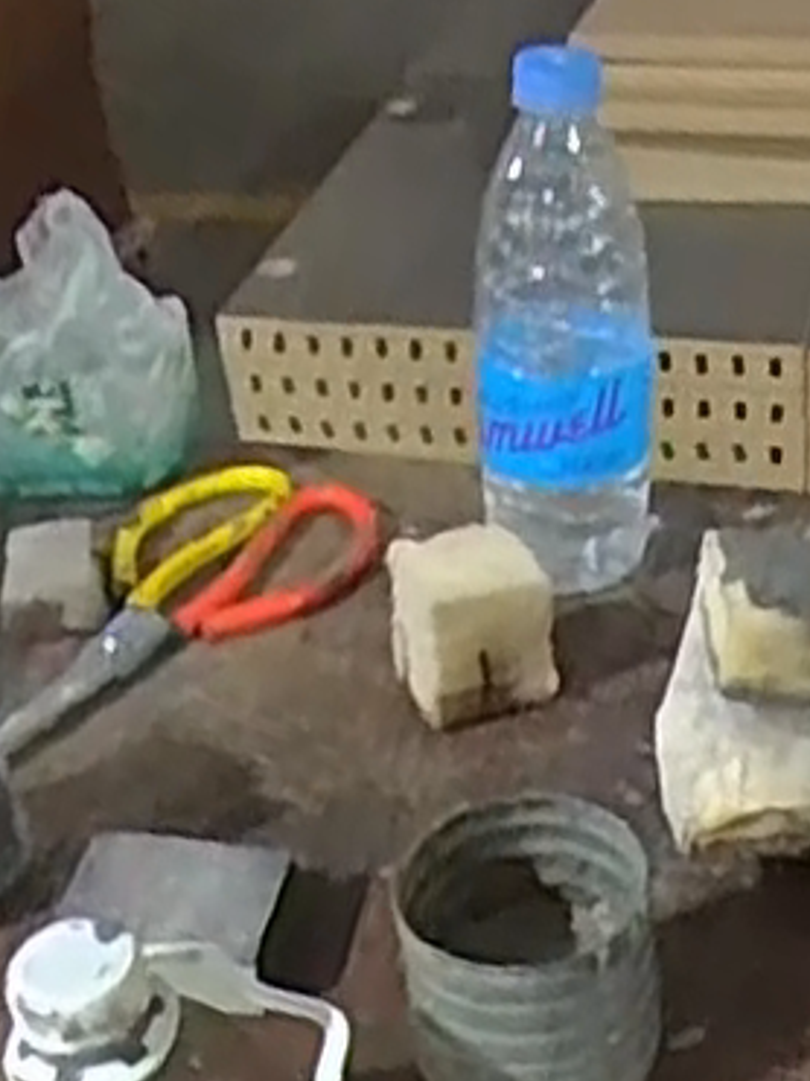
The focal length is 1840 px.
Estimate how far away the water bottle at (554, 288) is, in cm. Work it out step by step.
Edges: (564, 42), (564, 599)
True span ≈ 21.1 cm
Span in pixels = 599 - 42 = 557 px
Depth = focal length · true span / span in pixels = 1840 · 21.1 / 557 = 69.7 cm
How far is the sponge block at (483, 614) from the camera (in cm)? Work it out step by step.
Edges: (469, 523), (469, 723)
True span ≈ 7.5 cm
Span in pixels = 723 - 523 = 200 px
Depth = focal length · true span / span in pixels = 1840 · 7.5 / 200 = 69.0 cm
